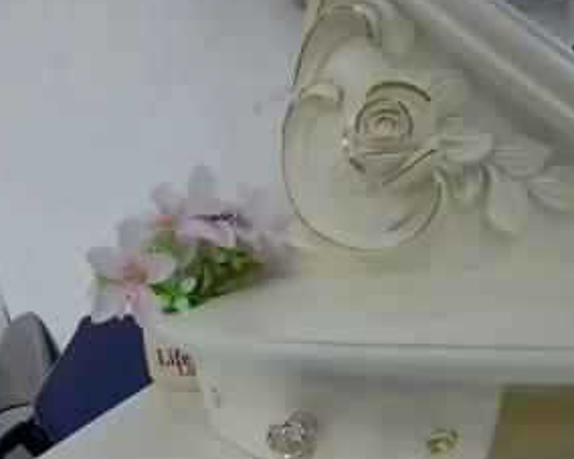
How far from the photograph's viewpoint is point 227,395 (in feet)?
0.492

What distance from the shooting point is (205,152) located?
33.9 cm

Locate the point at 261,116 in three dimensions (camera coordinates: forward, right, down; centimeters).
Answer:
(30.4, -2.3, -10.8)

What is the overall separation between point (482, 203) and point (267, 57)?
0.743 feet

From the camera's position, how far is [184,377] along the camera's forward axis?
241 millimetres

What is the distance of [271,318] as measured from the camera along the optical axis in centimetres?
14.3

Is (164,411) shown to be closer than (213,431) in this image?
No

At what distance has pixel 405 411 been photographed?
0.104 m

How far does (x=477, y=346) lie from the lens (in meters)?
0.084

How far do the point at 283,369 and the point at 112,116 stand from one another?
44.4cm

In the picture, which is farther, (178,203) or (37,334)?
(37,334)

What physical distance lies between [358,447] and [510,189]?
18.2 cm

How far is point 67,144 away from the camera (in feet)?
1.569

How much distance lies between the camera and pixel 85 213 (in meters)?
0.469

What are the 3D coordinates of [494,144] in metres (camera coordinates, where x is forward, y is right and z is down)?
(0.185, 0.129, -0.062)

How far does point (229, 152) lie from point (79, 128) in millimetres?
311

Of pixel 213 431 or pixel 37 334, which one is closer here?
pixel 213 431

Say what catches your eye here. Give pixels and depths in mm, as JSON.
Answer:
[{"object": "drawer", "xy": [348, 423], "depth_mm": 112}]
